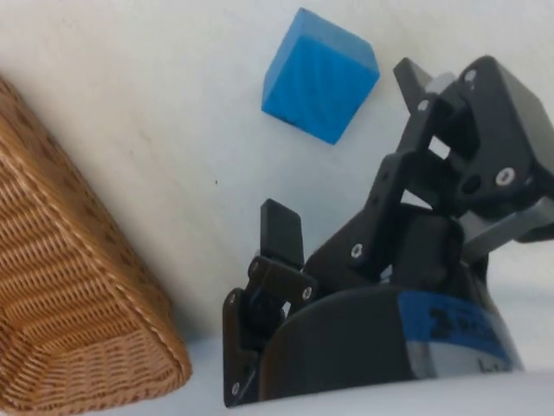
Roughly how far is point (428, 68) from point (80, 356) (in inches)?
14.94

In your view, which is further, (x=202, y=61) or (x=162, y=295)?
(x=162, y=295)

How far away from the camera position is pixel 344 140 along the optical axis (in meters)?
0.363

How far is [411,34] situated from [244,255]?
0.682 ft

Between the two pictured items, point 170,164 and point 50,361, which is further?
point 50,361

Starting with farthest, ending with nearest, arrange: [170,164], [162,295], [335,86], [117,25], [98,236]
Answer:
[162,295]
[170,164]
[98,236]
[117,25]
[335,86]

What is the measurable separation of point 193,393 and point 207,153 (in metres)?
0.284

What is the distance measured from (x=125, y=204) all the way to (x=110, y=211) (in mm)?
14

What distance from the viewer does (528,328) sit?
469 millimetres

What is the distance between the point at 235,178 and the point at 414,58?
146 millimetres

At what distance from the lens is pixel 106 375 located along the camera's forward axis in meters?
0.457

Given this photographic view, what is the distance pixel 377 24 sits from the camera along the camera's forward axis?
1.036 feet

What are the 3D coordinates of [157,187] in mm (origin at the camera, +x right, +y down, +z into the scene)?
(-89, -22, 390)

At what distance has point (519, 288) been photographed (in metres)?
0.440

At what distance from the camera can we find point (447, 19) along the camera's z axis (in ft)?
1.028

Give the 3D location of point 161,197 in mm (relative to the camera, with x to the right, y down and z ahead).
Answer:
(-88, -15, 395)

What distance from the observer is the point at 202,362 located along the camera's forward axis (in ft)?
1.681

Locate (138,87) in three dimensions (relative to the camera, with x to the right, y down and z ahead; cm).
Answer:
(-9.1, -8.4, 34.4)

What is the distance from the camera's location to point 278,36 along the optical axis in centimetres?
32.2

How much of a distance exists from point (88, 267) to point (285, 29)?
238 mm

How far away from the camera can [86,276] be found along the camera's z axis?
1.394 ft

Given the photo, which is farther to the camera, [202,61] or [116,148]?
[116,148]

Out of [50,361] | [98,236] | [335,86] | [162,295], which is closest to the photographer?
[335,86]
